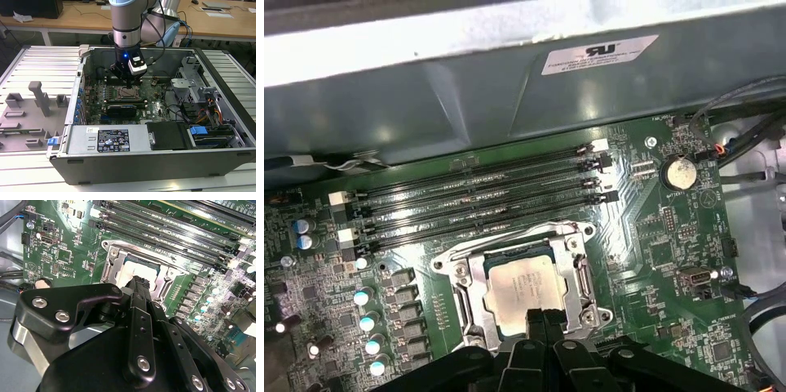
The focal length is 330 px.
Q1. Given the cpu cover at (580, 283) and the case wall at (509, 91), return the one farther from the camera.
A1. The cpu cover, by depth.

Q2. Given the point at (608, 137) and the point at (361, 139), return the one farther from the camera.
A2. The point at (608, 137), by depth.

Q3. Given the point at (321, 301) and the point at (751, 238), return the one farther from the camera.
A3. The point at (751, 238), by depth.

